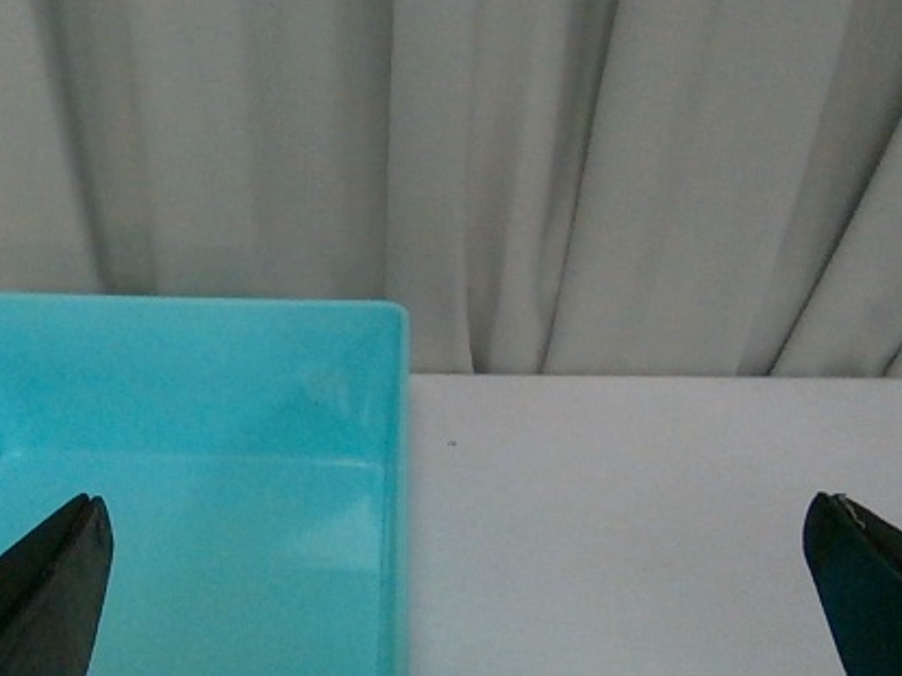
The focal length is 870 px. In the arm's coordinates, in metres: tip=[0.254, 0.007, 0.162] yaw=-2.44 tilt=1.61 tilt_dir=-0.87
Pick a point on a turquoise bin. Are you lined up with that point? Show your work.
Turquoise bin: pixel (233, 427)
Going straight down, the gripper lands: below the picture
Error right in the picture ≈ -0.076 m
Error up in the picture ≈ 0.319 m
Picture right, in the arm's axes = (cos(yaw), sin(yaw)) = (cos(-2.44), sin(-2.44)) = (-0.764, -0.645)
Picture up, in the arm's axes = (-sin(yaw), cos(yaw)) = (0.645, -0.764)
Move = error right * picture right + error up * picture up = -0.076 * (-0.764, -0.645) + 0.319 * (0.645, -0.764) = (0.264, -0.195) m
Goal = tip + move = (0.254, 0.007) + (0.264, -0.195) = (0.518, -0.188) m
Length of the move = sqrt(0.264^2 + (-0.195)^2) = 0.328 m
Lined up (within 0.02 m)? 0.328 >= 0.02, so no
